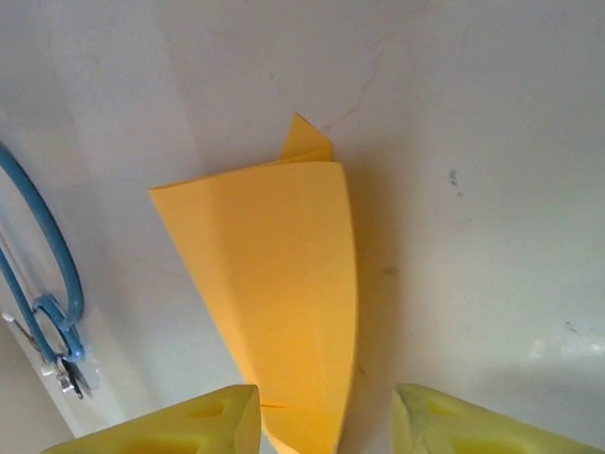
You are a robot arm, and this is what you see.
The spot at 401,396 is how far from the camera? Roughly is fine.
8 centimeters
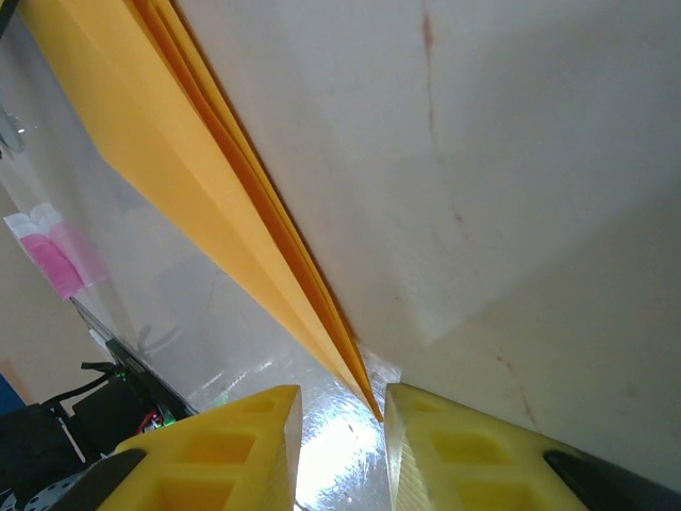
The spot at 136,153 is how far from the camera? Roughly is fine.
13 centimeters
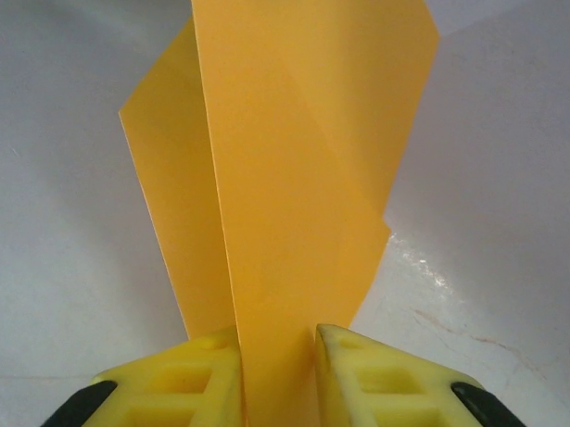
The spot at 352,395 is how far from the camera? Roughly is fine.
6 centimeters
